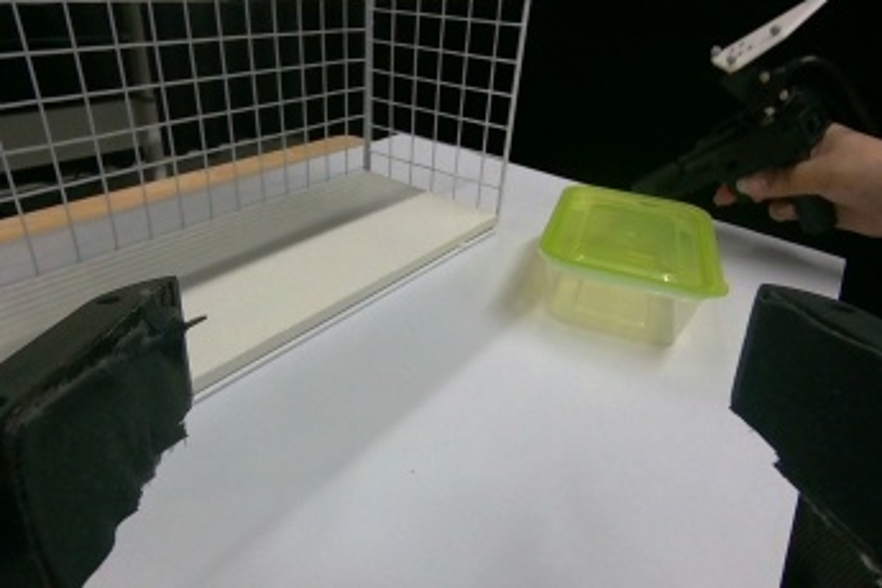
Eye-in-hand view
Can I get the width of the container? (in mm) 110
